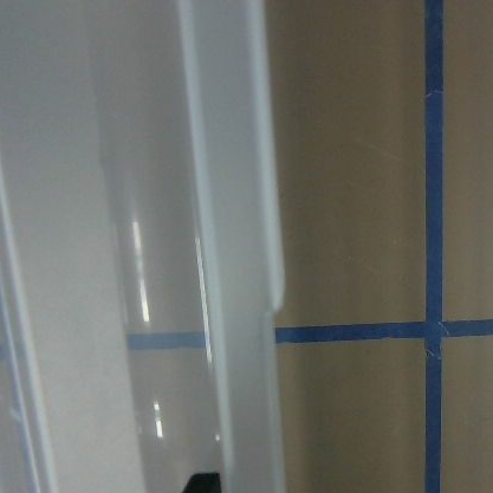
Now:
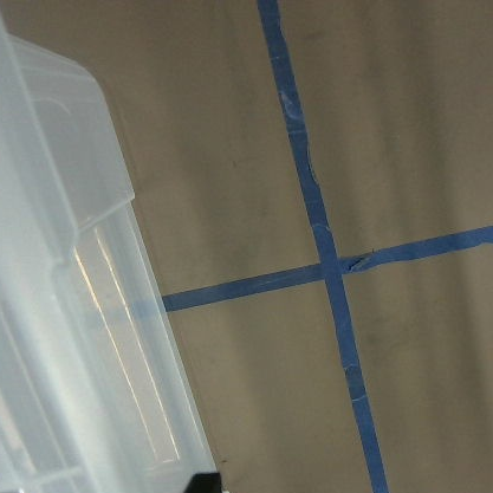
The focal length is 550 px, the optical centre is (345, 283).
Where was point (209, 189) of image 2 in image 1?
out of view
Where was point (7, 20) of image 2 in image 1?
out of view
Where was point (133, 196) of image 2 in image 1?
out of view
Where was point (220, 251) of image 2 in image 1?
out of view
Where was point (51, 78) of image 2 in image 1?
out of view
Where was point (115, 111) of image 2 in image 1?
out of view
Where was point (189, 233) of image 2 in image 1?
out of view
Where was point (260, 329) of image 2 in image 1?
out of view
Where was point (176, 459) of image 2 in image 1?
out of view
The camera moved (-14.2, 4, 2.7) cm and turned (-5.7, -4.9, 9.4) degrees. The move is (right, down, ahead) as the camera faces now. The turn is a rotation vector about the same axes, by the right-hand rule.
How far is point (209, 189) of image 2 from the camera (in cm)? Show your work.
Match in image 1: out of view, so can't triangulate
Estimated depth ≈ 29.6 cm
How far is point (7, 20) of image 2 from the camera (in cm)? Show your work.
Match in image 1: out of view, so can't triangulate
Estimated depth ≈ 26.8 cm
